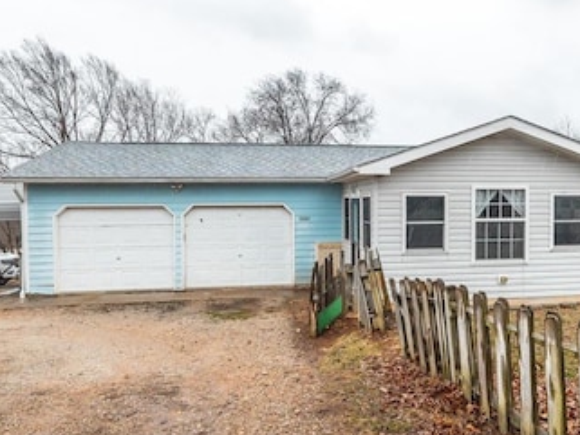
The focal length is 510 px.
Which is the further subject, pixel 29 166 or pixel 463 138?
pixel 29 166

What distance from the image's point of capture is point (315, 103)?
3615cm

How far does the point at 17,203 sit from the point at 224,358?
11.1m

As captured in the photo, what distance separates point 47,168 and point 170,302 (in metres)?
4.67

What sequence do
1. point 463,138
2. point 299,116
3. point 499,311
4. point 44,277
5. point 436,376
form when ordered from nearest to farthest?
point 499,311, point 436,376, point 463,138, point 44,277, point 299,116

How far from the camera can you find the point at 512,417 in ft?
12.1

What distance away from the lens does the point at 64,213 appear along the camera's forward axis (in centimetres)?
1316

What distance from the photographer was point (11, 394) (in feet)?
19.4

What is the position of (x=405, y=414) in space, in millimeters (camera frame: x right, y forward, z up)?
(1044, 4453, -1752)

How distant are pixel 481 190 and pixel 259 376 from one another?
647 centimetres

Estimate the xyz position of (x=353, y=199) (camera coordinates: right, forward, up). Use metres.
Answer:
(1.61, 12.48, 0.45)

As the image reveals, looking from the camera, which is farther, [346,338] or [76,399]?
[346,338]

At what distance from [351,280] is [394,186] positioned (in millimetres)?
2417

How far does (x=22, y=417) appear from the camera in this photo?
5143 millimetres

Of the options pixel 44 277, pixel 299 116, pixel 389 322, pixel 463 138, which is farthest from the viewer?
pixel 299 116

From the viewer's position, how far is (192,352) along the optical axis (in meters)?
7.48

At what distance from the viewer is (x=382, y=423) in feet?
14.2

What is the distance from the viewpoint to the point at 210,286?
529 inches

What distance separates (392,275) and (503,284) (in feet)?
7.89

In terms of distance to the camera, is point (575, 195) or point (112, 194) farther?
point (112, 194)

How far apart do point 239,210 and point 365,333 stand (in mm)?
6859

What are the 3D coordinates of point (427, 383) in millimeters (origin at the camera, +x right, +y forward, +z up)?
(1413, 5070, -1692)

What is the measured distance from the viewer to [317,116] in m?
35.9
